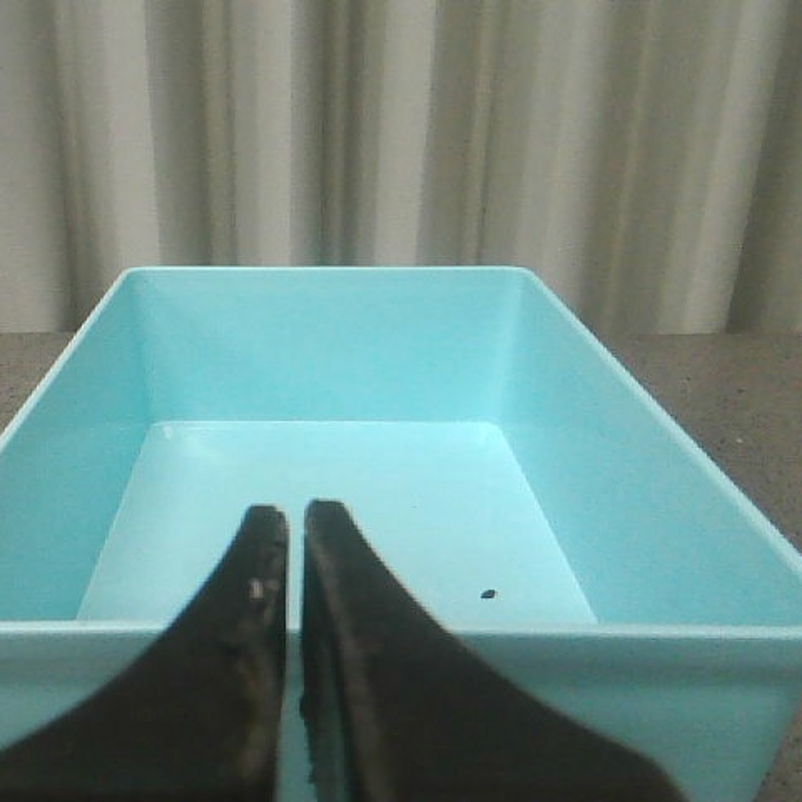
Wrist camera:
Operator: Is the blue box located at x=625, y=503 located on the left relative to the gripper in this image? Answer yes or no.
Robot: no
Operator: the depth at the blue box located at x=625, y=503? No need to be exact. Say it as you would aloud.
Robot: thirty-two centimetres
